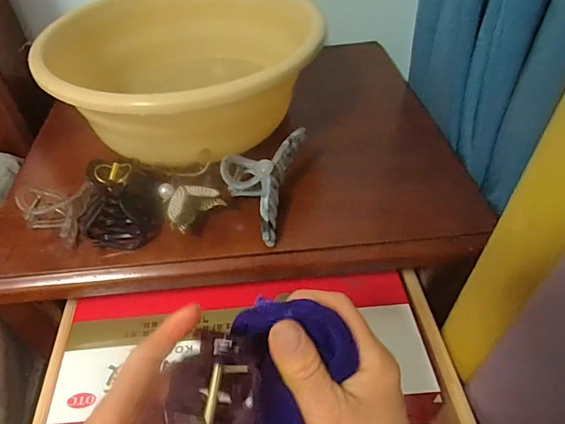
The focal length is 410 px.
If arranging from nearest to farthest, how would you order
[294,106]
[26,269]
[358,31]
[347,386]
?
1. [347,386]
2. [26,269]
3. [294,106]
4. [358,31]

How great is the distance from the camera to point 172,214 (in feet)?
1.155

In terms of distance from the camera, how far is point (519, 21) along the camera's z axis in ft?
1.093

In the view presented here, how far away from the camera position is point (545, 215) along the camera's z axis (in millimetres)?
249

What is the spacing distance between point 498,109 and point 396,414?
0.283 metres

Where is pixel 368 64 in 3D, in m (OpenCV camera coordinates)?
(0.125, -0.218, 0.619)

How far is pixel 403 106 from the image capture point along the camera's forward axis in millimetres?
537

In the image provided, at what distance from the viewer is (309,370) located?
0.671 feet

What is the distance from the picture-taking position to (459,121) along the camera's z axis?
0.445 metres

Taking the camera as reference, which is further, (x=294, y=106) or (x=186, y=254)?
(x=294, y=106)

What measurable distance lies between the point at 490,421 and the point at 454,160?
9.83 inches

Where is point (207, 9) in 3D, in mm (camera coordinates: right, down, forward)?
(-95, -256, 511)

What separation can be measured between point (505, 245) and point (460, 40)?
8.79 inches

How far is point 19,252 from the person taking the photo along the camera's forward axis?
361mm

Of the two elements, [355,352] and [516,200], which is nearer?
[355,352]

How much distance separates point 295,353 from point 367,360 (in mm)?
43

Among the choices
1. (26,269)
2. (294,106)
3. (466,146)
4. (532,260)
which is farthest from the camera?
(294,106)

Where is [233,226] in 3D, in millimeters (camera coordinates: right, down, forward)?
(-48, 14, 394)

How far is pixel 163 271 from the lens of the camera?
0.360 meters

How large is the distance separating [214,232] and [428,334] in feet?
0.746

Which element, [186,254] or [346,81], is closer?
[186,254]

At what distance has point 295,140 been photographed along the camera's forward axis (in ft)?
1.309

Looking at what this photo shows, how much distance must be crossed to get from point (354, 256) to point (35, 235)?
0.972 ft
